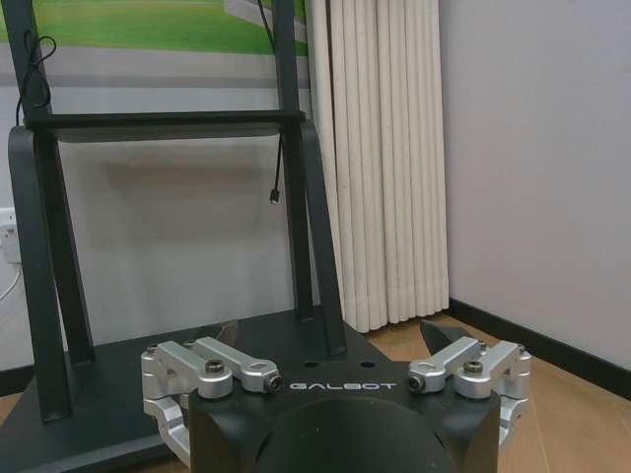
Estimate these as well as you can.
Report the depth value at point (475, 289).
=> ~107.2 centimeters.
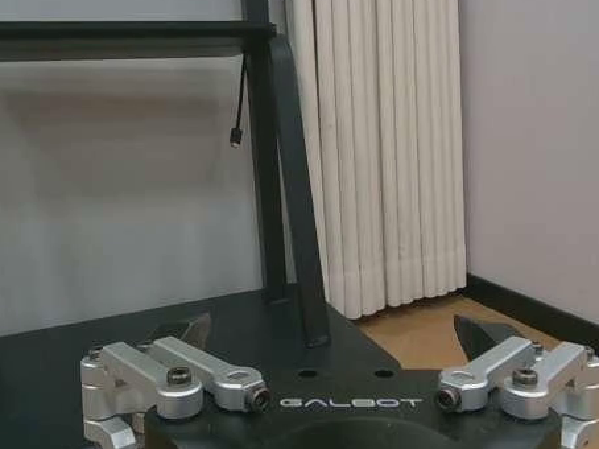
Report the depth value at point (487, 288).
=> ~113.7 centimeters.
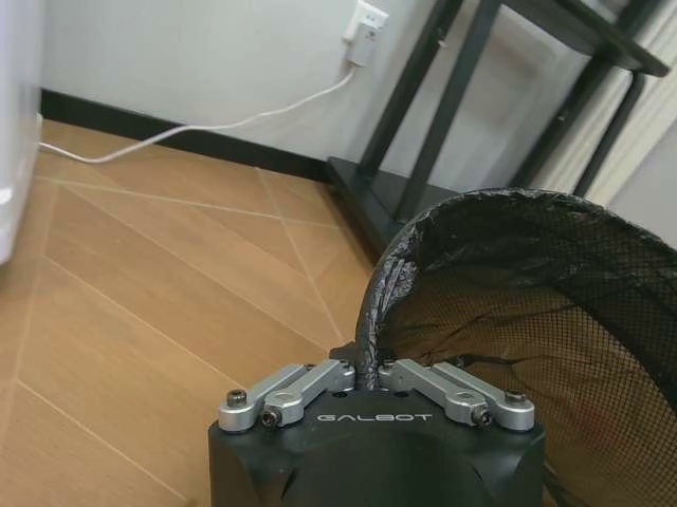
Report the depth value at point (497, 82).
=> ~116.3 centimeters.
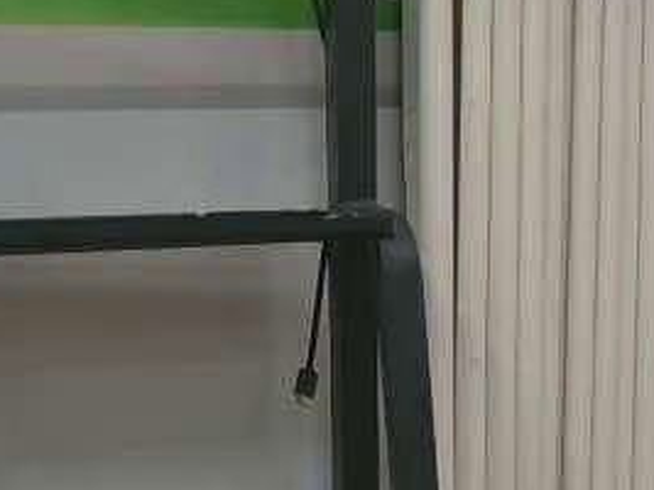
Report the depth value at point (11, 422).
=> ~99.7 centimeters.
